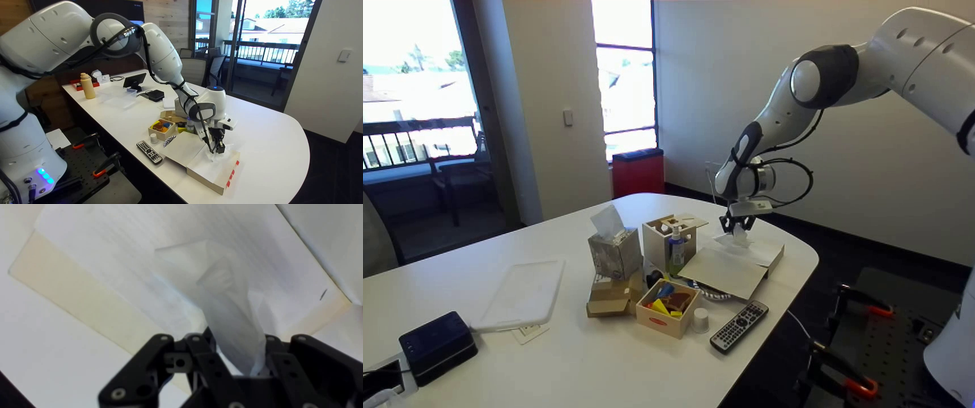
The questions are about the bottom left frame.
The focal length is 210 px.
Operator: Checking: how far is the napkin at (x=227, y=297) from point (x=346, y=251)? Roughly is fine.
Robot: 0.12 m
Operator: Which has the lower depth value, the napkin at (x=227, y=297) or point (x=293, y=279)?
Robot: the napkin at (x=227, y=297)
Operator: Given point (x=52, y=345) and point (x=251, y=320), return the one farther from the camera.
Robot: point (x=52, y=345)
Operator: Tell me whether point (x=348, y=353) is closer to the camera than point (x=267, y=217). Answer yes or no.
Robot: no
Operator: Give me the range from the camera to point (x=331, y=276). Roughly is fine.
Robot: 0.18 m
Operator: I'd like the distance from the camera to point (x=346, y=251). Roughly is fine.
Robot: 0.17 m
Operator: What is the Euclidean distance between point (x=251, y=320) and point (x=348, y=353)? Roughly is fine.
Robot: 0.17 m
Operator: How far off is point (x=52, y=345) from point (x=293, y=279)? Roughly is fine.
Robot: 0.26 m
